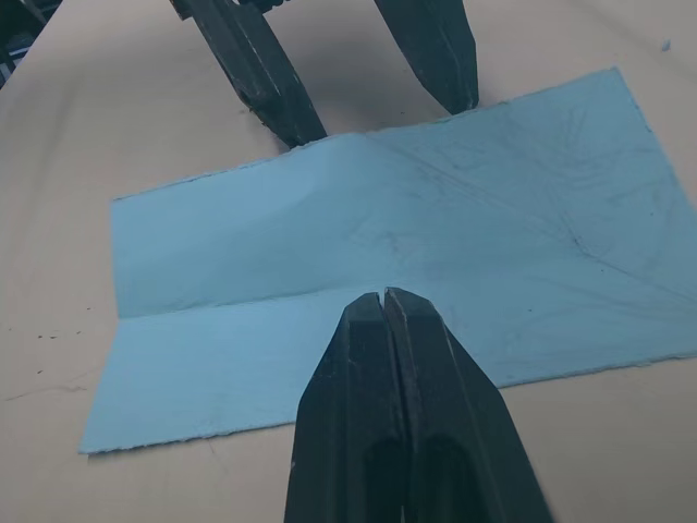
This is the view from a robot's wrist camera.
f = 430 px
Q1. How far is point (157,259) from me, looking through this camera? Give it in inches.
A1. The depth is 5 in.

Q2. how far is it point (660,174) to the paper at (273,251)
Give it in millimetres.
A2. Around 105 mm.

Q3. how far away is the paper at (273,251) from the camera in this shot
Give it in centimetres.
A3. 12 cm from the camera.

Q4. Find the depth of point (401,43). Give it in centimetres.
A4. That's 13 cm.

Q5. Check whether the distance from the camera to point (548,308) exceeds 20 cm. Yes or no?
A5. No

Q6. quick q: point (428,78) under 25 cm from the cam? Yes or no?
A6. Yes

